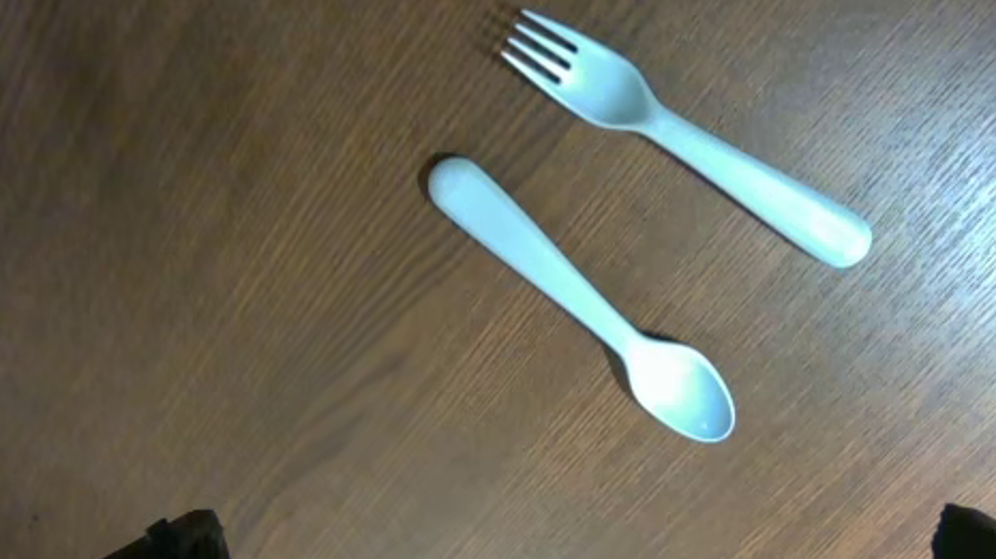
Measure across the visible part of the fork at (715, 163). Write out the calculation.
Real size ≈ 15.9 cm
Edges: (514, 29), (858, 258)
Size in the image = √((858 − 514)² + (258 − 29)²) = 413 px
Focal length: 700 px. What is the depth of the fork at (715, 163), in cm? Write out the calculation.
Depth = focal length × real size ÷ size in the image = 700 × 15.9 ÷ 413 = 26.9 cm
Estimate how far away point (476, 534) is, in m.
0.324
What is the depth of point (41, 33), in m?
0.248
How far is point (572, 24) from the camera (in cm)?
25.0
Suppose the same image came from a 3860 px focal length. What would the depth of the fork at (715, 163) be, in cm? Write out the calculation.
Depth = focal length × real size ÷ size in the image = 3860 × 15.9 ÷ 413 = 148.6 cm
